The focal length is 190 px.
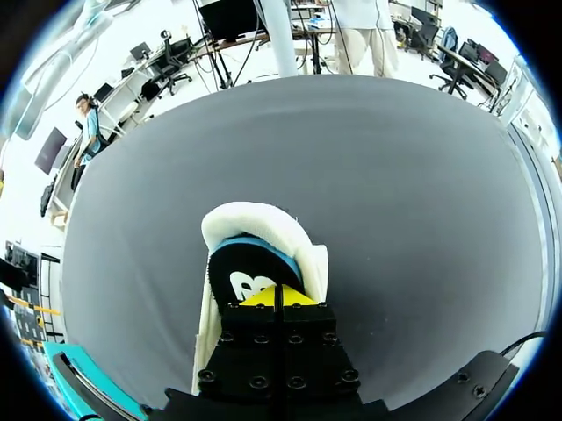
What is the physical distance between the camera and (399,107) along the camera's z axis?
24.4 centimetres

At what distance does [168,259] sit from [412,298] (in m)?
0.299

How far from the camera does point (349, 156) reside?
0.722ft

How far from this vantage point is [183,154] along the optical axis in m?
0.277

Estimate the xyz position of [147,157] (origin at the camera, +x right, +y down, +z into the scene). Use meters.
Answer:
(-0.276, -0.121, 0.304)

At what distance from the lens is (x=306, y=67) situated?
1.331 m

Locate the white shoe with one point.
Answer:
(255, 224)

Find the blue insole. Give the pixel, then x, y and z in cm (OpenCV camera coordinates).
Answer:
(244, 274), at (-2.1, 3.5, 10.5)

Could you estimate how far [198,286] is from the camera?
0.628 feet

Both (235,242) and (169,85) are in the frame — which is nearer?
(235,242)

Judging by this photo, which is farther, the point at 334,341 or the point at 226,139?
the point at 226,139

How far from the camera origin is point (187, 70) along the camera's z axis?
2440 millimetres

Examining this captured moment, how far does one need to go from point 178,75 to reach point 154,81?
46.5cm

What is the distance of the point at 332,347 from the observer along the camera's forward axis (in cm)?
5.8

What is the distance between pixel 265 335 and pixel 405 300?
0.164m

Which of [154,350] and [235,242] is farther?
[154,350]

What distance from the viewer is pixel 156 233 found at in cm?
22.9

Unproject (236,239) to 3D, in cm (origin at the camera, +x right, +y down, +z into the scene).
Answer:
(-2.3, 1.3, 9.9)

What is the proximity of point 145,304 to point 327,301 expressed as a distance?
24.6 cm
